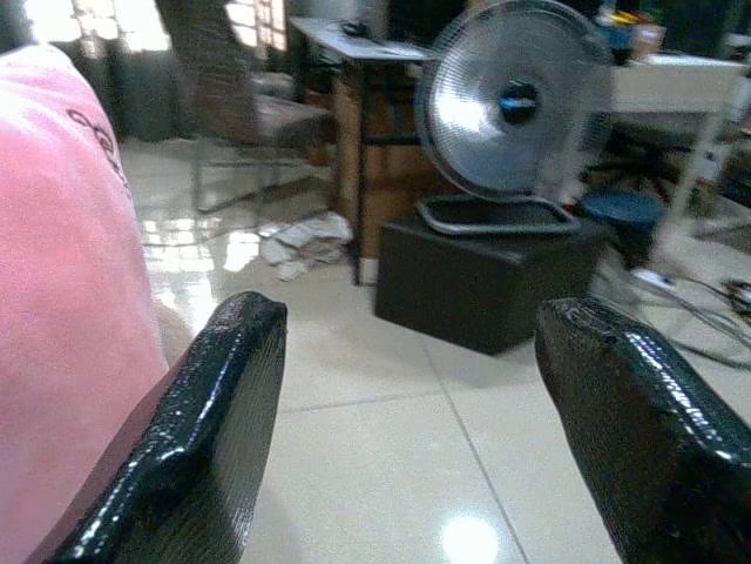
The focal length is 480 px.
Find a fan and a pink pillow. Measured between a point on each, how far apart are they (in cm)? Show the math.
Fan: at (514, 91), depth ≈ 104.6 cm
Pink pillow: at (82, 357), depth ≈ 24.9 cm
Offset in the image plane ≈ 64.7 cm
Depth offset = 104.6 − 24.9 = 79.7 cm
Straight-line distance = √(offset in the image plane² + depth offset²) = √(64.7² + 79.7²) = 102.7 cm
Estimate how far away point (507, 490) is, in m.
0.92
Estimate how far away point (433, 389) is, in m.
1.13
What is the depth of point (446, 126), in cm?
112.0
